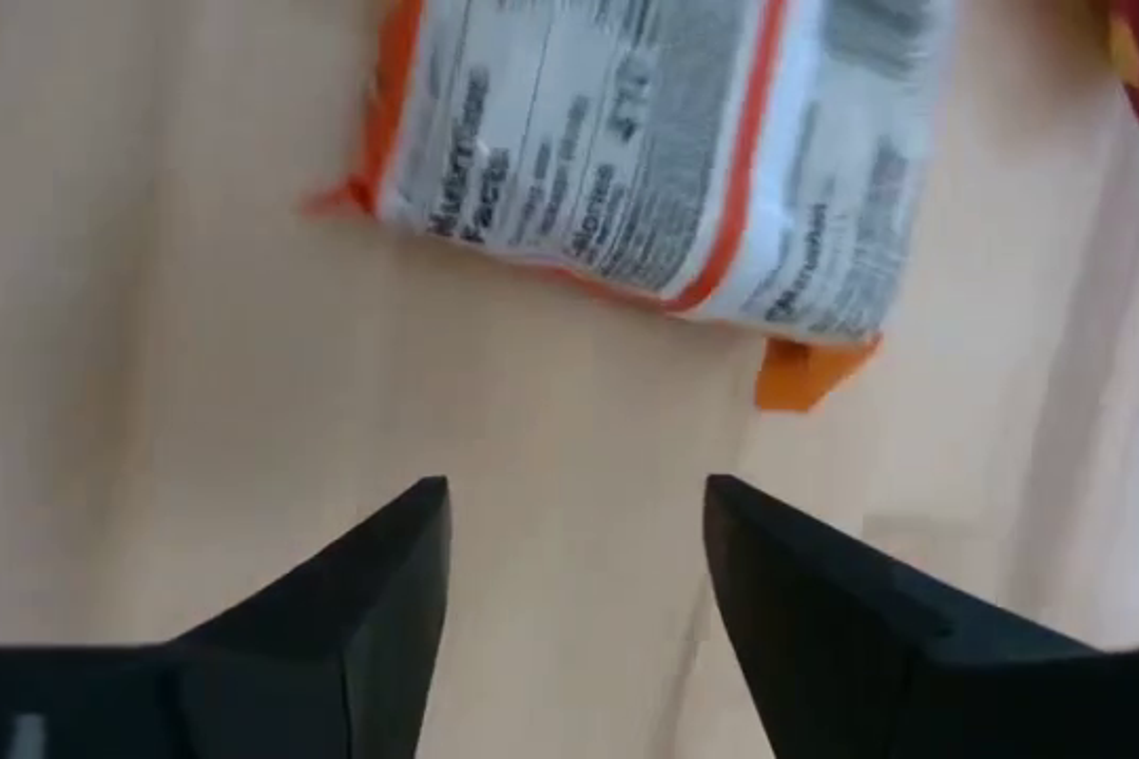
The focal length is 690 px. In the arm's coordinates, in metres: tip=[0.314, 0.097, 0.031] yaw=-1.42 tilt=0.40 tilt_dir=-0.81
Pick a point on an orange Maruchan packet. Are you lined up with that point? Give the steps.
Orange Maruchan packet: at (663, 148)
Where the gripper would land: (502, 445)
Gap right in the picture ≈ 0.016 m
Gap up in the picture ≈ 0.056 m
Picture right, in the arm's axes = (cos(yaw), sin(yaw)) = (cos(-1.42), sin(-1.42)) = (0.150, -0.989)
Picture up, in the arm's axes = (-sin(yaw), cos(yaw)) = (0.989, 0.150)
Move = gap right * picture right + gap up * picture up = 0.016 * (0.150, -0.989) + 0.056 * (0.989, 0.150) = (0.058, -0.007) m
Goal = tip + move = (0.314, 0.097) + (0.058, -0.007) = (0.372, 0.090) m
Distance to move = sqrt(0.058^2 + (-0.007)^2) = 0.058 m
Lined up (within 0.02 m)? 0.058 >= 0.02, so no
